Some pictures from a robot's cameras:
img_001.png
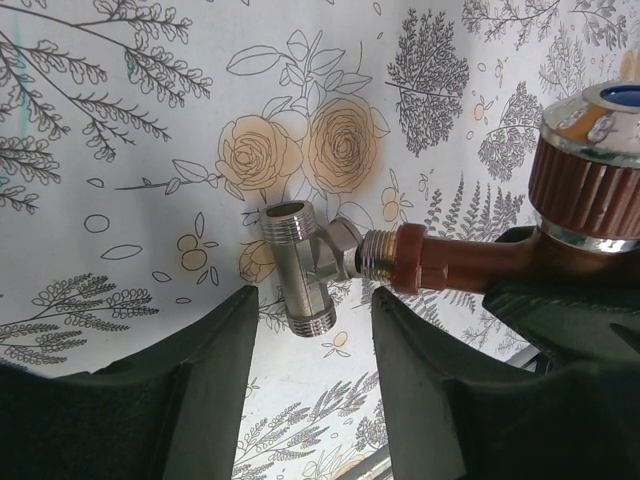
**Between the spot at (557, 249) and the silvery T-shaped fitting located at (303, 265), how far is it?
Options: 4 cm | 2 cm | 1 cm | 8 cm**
8 cm

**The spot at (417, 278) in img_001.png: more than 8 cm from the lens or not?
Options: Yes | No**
Yes

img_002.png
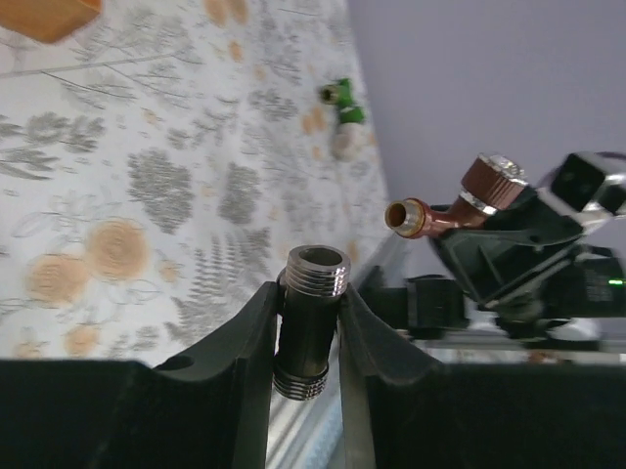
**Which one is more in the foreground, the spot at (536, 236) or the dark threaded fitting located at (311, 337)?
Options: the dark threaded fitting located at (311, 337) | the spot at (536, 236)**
the dark threaded fitting located at (311, 337)

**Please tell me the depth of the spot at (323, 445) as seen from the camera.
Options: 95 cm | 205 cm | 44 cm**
44 cm

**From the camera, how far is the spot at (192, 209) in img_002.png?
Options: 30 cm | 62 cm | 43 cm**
30 cm

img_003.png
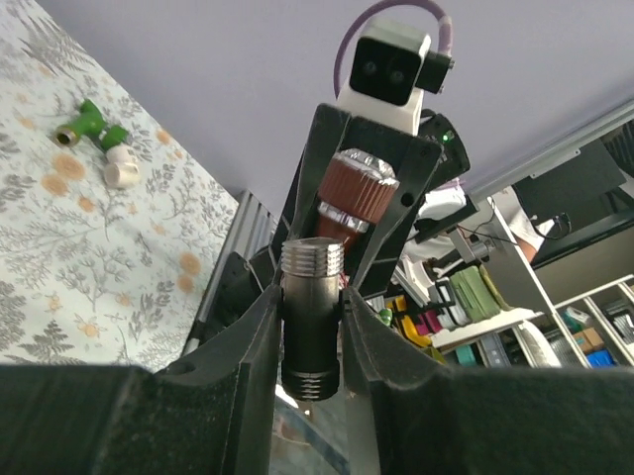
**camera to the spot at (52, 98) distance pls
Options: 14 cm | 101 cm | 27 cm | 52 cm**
52 cm

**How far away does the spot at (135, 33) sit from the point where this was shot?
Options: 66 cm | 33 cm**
66 cm

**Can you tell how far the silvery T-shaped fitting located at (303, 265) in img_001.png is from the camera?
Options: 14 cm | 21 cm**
14 cm

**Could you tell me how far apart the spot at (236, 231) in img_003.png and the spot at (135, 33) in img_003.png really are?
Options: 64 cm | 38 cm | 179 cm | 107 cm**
38 cm

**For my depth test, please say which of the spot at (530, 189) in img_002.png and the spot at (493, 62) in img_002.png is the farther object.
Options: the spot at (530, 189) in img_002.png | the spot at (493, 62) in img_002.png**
the spot at (493, 62) in img_002.png

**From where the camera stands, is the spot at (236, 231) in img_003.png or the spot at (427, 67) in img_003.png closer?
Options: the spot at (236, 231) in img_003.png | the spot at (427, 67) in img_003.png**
the spot at (427, 67) in img_003.png

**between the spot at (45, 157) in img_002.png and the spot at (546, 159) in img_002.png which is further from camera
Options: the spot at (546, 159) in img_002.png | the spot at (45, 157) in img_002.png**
the spot at (546, 159) in img_002.png

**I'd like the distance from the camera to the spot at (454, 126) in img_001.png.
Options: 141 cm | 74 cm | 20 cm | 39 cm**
20 cm

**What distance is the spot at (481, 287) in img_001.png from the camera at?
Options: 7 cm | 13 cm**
13 cm

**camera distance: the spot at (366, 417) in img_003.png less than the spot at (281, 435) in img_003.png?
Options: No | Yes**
Yes

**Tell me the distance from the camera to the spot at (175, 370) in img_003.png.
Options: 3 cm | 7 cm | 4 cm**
7 cm

